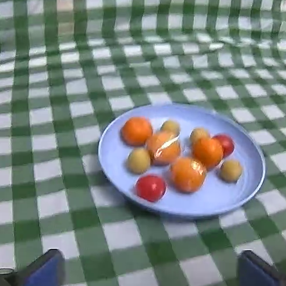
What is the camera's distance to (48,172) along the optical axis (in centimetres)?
37.9

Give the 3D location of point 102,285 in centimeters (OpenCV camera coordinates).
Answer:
(-3.7, 12.4, 26.7)

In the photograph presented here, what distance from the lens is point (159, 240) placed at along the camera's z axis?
0.310 meters

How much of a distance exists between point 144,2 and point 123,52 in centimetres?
14.0

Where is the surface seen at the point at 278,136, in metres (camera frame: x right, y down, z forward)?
(0.204, -0.012, 0.470)

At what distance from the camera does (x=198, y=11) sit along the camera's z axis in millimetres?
719

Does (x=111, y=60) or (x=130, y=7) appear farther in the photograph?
(x=130, y=7)

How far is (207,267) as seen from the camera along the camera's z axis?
28.9 centimetres

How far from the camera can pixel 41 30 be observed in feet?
2.070

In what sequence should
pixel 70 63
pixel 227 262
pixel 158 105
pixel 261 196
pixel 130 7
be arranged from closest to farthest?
1. pixel 227 262
2. pixel 261 196
3. pixel 158 105
4. pixel 70 63
5. pixel 130 7

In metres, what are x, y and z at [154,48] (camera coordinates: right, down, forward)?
(0.023, -0.192, 0.647)

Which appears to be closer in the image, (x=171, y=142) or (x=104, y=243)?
(x=104, y=243)

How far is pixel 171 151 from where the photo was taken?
1.260 feet

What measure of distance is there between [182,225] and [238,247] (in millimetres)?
63

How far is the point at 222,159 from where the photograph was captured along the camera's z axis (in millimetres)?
408

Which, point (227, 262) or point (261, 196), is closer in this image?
point (227, 262)

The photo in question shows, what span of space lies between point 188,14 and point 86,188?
20.70 inches

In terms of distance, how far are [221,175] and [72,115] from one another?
0.230 m

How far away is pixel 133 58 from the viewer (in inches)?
24.38

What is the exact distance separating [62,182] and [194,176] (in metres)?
0.149

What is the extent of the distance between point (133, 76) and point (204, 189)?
27.2 centimetres

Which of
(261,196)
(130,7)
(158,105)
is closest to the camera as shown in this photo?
(261,196)

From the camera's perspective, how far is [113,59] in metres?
0.608
